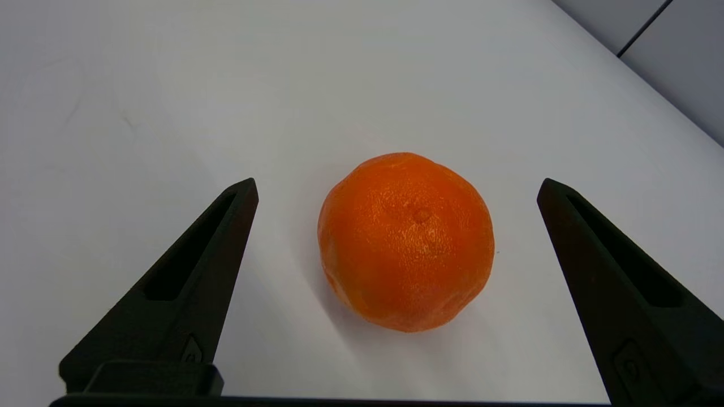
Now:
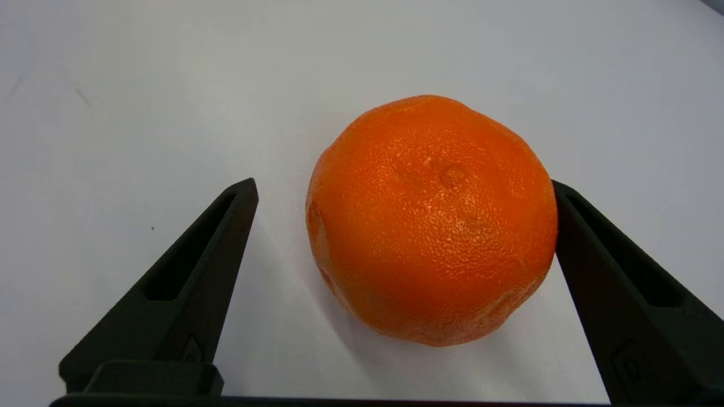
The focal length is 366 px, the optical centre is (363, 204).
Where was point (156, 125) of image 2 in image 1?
[181, 152]
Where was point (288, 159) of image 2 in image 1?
[289, 186]
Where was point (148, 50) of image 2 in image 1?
[174, 86]
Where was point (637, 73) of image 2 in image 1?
[577, 127]
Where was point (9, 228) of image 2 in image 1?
[63, 233]
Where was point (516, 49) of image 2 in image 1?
[482, 101]
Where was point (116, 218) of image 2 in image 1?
[149, 229]
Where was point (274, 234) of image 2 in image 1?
[276, 248]
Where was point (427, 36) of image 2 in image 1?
[409, 86]
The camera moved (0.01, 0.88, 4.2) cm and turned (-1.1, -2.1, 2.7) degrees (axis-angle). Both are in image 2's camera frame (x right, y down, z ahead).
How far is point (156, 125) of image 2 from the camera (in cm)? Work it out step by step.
In image 1: (181, 152)
Lens distortion: small
With the camera's turn undone = (181, 152) rotated by (1.1, 2.1, -2.7) degrees = (195, 154)
Parallax in x = 195 - 156 = 39 px
Pixels from centre = 195 - 363 = -168 px
Depth = (focal length * move right - pixels from centre * move ahead) / parallax = (366 * 0.01 - (-168) * 4.2) / 39 = (3.66 - (-705.6)) / 39 = 709.26 / 39 = 18.2 cm
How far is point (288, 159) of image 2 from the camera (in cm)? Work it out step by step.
In image 1: (289, 186)
Lens distortion: small
With the camera's turn undone = (289, 186) rotated by (1.1, 2.1, -2.7) degrees = (302, 182)
Parallax in y = 182 - 159 = 23 px
Pixels from centre = 182 - 204 = -22 px
Depth = (focal length * move down - pixels from centre * move ahead) / parallax = (366 * 0.88 - (-22) * 4.2) / 23 = (322.08 - (-92.4)) / 23 = 414.48 / 23 = 18.0 cm
